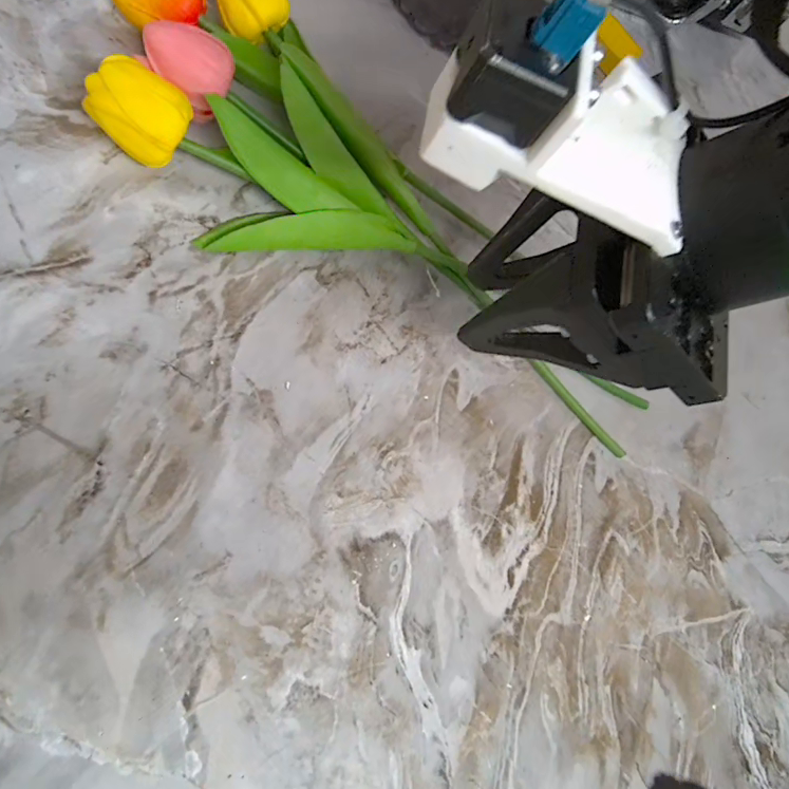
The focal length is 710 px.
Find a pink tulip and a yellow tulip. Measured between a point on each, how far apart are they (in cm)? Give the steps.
Pink tulip: at (185, 55), depth ≈ 30.4 cm
Yellow tulip: at (143, 112), depth ≈ 29.6 cm
Difference in the image plane ≈ 3.1 cm
Depth difference = 30.4 - 29.6 = 0.8 cm
Total distance = sqrt(difference in the image plane^2 + depth difference^2) = sqrt(3.1^2 + 0.8^2) = 3.2 cm
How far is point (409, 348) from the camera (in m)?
0.35
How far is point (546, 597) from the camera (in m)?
0.35
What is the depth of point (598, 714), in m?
0.34
